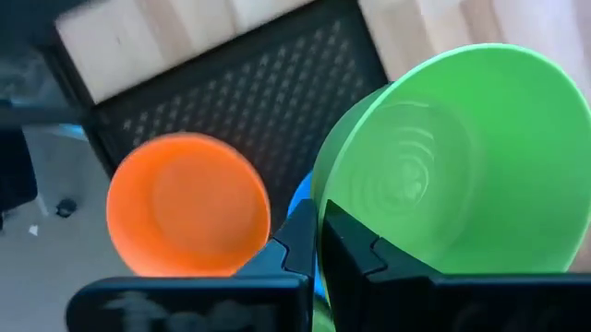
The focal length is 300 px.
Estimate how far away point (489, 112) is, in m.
0.13
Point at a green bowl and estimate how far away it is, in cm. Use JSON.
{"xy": [454, 160], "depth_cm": 14.5}
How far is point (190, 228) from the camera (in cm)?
25.9
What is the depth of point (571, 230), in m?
0.12
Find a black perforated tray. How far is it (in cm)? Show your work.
Location: (263, 93)
Edges: (213, 50), (287, 205)
Apparent size = sqrt((287 - 213)**2 + (205 - 50)**2) = 172 px
Real size ~ 14.2 cm
Depth = focal length * real size / apparent size = 300 * 14.2 / 172 = 24.8 cm
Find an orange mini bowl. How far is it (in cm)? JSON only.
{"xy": [189, 208], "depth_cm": 25.6}
